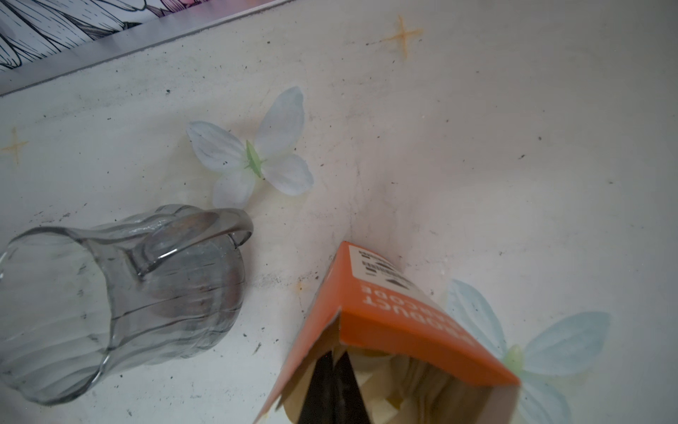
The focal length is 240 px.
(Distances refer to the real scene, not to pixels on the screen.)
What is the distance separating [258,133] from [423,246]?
0.157 m

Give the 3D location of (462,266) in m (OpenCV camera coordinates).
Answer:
(0.095, 0.029, 0.173)

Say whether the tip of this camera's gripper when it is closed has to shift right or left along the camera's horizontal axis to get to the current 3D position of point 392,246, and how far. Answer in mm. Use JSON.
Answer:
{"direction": "right", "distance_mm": 46}

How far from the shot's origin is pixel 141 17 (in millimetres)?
233

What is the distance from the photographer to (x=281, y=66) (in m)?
0.196

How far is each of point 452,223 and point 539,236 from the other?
0.058 m

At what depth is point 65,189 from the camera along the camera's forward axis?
226 mm

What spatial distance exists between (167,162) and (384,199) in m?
0.190

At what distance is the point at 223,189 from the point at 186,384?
0.520ft

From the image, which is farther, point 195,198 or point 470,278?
point 195,198

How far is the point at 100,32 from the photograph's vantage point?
0.241 m

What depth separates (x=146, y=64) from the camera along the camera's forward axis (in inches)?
8.48

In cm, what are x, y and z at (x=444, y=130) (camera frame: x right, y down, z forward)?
(8.3, -6.5, 17.7)

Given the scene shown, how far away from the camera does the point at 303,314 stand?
18.8cm

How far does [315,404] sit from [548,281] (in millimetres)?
185

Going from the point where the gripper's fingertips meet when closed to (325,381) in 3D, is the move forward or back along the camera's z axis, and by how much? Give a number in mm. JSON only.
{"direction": "back", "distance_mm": 22}

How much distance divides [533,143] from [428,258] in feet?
0.346

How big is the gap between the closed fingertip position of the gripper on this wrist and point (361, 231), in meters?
0.103

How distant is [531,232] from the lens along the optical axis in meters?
0.167

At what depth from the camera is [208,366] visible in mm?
200

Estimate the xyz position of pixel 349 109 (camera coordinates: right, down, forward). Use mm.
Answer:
(13, -84, 187)

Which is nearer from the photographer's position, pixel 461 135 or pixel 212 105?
pixel 461 135

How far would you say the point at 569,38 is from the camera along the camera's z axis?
166mm

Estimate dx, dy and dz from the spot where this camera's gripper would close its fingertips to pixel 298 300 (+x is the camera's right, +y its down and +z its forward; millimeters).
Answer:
(-26, 6, 95)

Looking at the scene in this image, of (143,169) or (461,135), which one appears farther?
(143,169)
